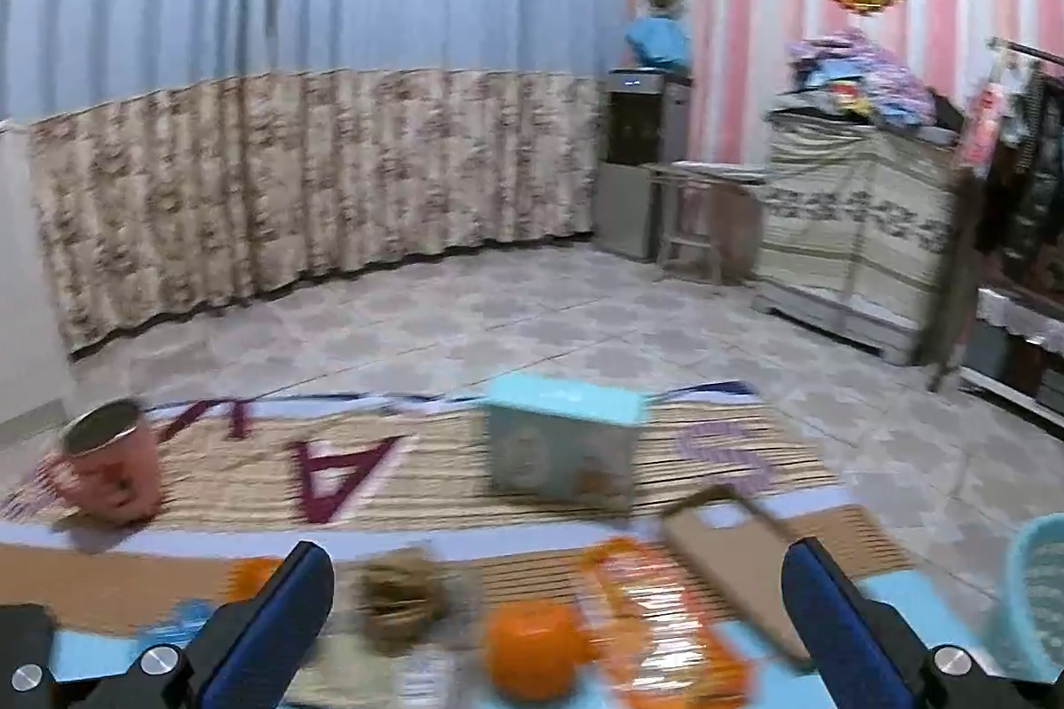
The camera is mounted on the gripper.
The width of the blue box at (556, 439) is 10.0 cm.
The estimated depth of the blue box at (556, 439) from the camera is 35.7 cm.
